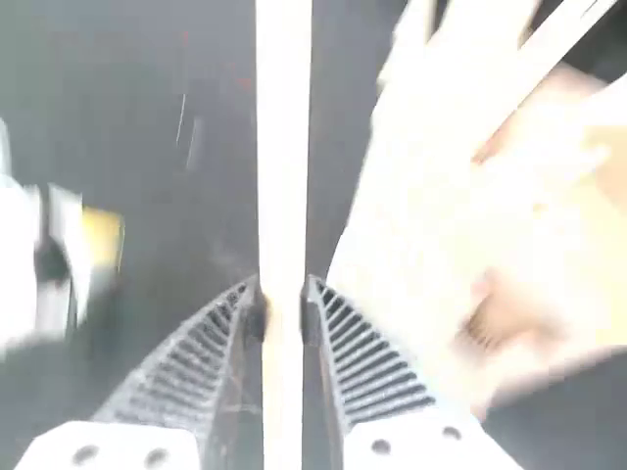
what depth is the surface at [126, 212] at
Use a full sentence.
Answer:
The range from the camera to the surface at [126, 212] is 34.6 cm.
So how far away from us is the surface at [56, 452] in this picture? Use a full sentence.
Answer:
The distance between the lens and the surface at [56, 452] is 7.1 cm.
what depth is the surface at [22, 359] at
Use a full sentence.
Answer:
The surface at [22, 359] sits 28.7 cm from the camera.
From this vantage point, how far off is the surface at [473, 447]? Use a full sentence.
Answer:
The range from the camera to the surface at [473, 447] is 7.5 cm.
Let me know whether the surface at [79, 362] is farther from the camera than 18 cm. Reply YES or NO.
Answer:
YES.
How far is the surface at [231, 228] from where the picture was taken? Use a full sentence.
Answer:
Along the camera's viewing axis, the surface at [231, 228] is 34.6 cm out.
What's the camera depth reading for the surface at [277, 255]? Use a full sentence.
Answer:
Looking through the camera, the surface at [277, 255] is about 13.0 cm away.
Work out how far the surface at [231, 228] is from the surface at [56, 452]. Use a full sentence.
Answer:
The segment joining the surface at [231, 228] and the surface at [56, 452] has a length of 27.9 cm.
